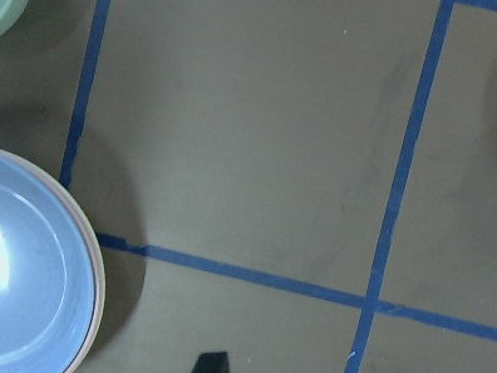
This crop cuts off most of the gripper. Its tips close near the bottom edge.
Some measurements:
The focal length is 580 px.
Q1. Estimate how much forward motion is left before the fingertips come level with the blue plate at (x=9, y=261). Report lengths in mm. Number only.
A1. 278

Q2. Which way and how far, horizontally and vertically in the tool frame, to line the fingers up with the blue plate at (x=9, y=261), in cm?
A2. 25.8 left, 4.9 down

